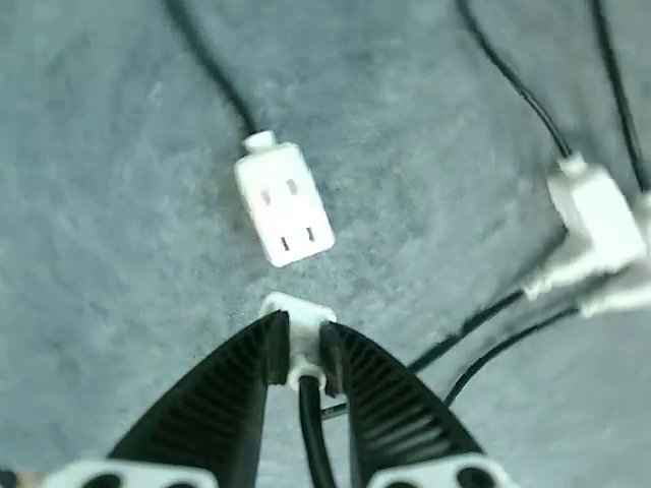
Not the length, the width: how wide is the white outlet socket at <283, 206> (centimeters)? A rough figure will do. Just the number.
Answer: 3
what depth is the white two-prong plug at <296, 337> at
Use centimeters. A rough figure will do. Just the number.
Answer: 13
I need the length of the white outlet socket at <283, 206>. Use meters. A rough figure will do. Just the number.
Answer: 0.06
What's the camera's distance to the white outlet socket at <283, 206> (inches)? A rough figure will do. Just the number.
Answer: 8
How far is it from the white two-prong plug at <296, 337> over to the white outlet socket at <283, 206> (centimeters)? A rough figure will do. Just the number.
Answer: 8
